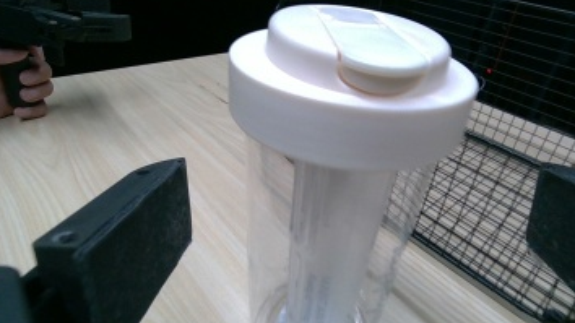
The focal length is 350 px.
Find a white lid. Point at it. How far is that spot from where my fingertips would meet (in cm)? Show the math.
Where the fingertips would meet: at (350, 165), depth ≈ 11.2 cm
White lid: at (353, 93), depth ≈ 9.5 cm
Ahead = object depth - fingertip depth = 9.5 - 11.2 = -1.7 cm
Right of the fingertips ≈ -0.1 cm
Down from the fingertips ≈ -2.0 cm
Distance = √(ahead² + right² + down²) = √((-1.7)² + (-0.1)² + (-2.0)²) = 2.6 cm
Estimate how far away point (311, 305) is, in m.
0.139
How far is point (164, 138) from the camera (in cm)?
36.6
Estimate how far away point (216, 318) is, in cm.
20.8
